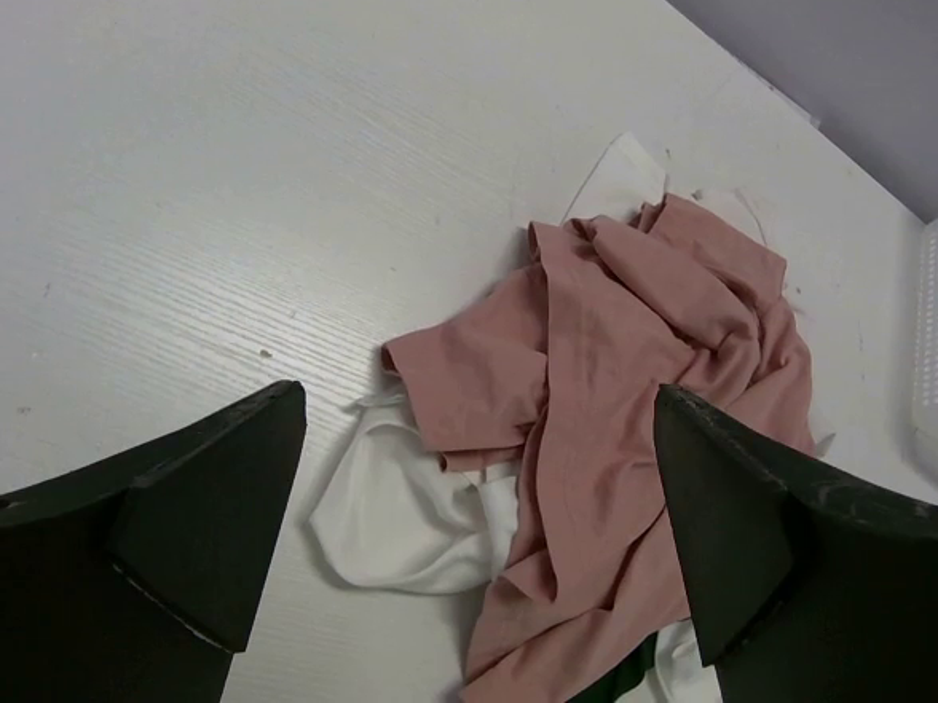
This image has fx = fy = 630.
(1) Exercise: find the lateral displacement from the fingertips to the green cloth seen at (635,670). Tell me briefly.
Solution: From here, 4.1 in right.
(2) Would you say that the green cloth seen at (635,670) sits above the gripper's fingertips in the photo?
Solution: No.
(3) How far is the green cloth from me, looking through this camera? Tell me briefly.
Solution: About 17.7 in.
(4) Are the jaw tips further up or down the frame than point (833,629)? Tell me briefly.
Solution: In the frame, the jaw tips appear further up.
